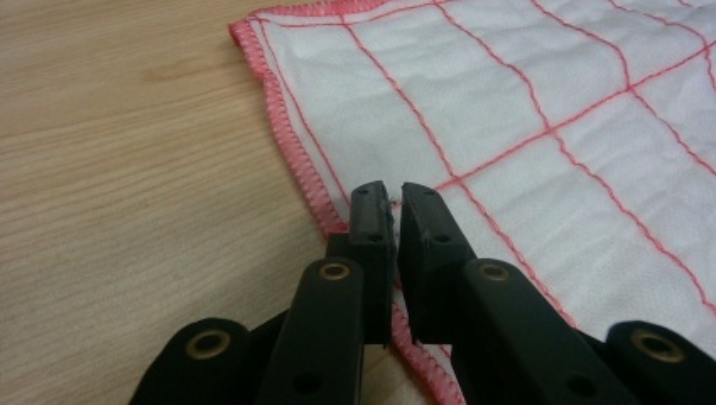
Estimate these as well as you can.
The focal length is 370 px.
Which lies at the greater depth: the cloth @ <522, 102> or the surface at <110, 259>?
The cloth @ <522, 102> is the farther one.
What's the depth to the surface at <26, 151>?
It's roughly 10.9 centimeters from the lens.
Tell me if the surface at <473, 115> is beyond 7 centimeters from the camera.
Yes
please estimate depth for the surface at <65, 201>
The camera is 10.4 centimeters from the surface at <65, 201>.
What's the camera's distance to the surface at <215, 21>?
That's 14.4 centimeters.
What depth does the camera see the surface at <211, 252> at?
That's 10.4 centimeters.
